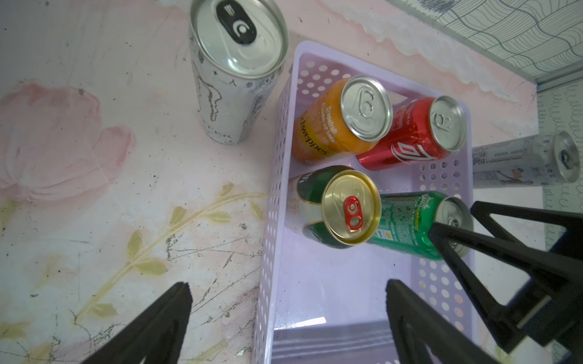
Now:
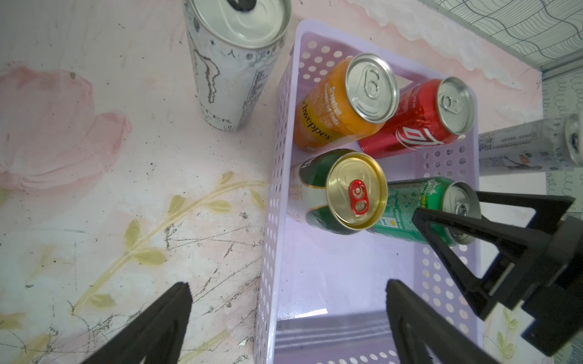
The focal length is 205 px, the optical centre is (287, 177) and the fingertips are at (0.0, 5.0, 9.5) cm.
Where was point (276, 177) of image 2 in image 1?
[274, 190]
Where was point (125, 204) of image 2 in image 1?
[128, 215]
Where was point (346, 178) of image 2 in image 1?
[341, 194]
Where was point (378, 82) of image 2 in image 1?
[372, 102]
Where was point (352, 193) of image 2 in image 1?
[347, 209]
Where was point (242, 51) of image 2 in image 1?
[243, 80]
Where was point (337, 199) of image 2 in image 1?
[333, 214]
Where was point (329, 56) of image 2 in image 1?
[326, 74]
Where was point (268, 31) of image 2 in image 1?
[267, 60]
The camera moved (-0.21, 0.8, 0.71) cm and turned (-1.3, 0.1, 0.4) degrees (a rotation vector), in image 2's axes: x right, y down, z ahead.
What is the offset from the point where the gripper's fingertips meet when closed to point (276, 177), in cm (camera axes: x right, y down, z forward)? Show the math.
Same point in image 1: (274, 190)
Lens distortion: small
Corrected for the turn = (274, 190) rotated by (1.3, -0.1, -0.4) degrees = (274, 185)
Disparity in y = 185 - 177 = 8 px, too small to triangulate
Estimated depth: about 21.8 cm
Right of the camera = (x - centre x) * depth / focal length = (276 - 287) * 21.8 / 205 = -1.2 cm
Down from the camera = (y - centre y) * depth / focal length = (177 - 177) * 21.8 / 205 = 0.0 cm
From the fingertips = (right, down, depth) - fingertips = (-1.2, 0.0, 21.8) - (0.0, 5.0, 9.5) = (-1.2, -5.0, 12.3) cm
Between the fingers? no
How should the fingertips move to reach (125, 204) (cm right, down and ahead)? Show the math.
Same point in image 1: (128, 215)
Lens distortion: small
Corrected for the turn = (128, 215) rotated by (1.3, -0.1, -0.4) degrees = (128, 211)
Disparity in y = 211 - 204 = 7 px, too small to triangulate
Estimated depth: about 20.1 cm
Right of the camera = (x - centre x) * depth / focal length = (125 - 287) * 20.1 / 205 = -15.9 cm
Down from the camera = (y - centre y) * depth / focal length = (204 - 177) * 20.1 / 205 = 2.6 cm
From the fingertips = (right, down, depth) - fingertips = (-15.9, 2.6, 20.1) - (0.0, 5.0, 9.5) = (-15.9, -2.4, 10.6) cm
Between the fingers? no
